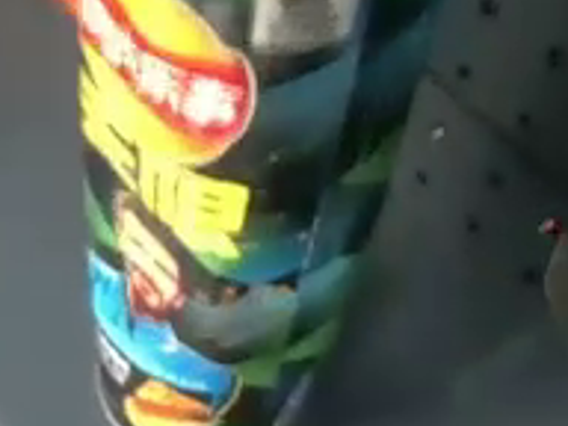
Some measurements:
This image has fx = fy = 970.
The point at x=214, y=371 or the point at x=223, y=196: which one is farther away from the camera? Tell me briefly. I think the point at x=214, y=371.
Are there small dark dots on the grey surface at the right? Yes, several dark dots.
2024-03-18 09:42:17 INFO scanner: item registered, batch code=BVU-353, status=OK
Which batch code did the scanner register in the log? The scanner registered batch code BVU-353.
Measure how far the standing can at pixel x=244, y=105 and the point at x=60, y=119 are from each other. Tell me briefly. My estimate is 22.7cm.
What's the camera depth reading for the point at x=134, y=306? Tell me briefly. Somewhere near 23.9cm.
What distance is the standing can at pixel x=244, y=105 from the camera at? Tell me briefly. It's 17.1cm away.
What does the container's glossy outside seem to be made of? Possibly shiny printed plastic or coated card.
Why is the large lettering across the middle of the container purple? It's actually yellow.
